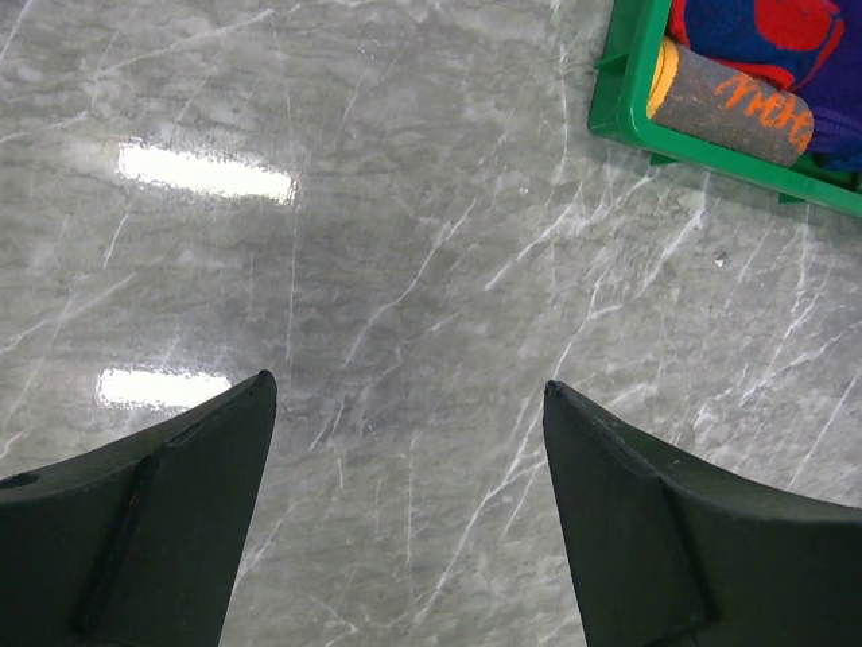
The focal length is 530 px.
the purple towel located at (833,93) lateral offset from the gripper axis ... 26.2 cm right
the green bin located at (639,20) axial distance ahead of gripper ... 23.1 cm
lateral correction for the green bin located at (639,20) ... Right
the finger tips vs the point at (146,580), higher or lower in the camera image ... Higher
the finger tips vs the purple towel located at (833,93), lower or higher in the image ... Lower
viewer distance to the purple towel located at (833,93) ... 33.4 cm
